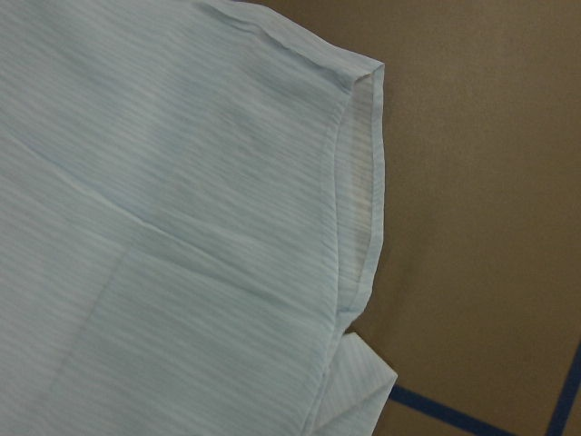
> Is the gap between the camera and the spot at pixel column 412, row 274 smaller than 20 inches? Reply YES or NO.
YES
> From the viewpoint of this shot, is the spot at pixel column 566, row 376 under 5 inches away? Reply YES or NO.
NO
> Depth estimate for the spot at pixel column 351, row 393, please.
10.0 inches
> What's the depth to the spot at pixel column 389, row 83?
10.9 inches
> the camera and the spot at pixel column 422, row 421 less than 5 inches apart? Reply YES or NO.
NO
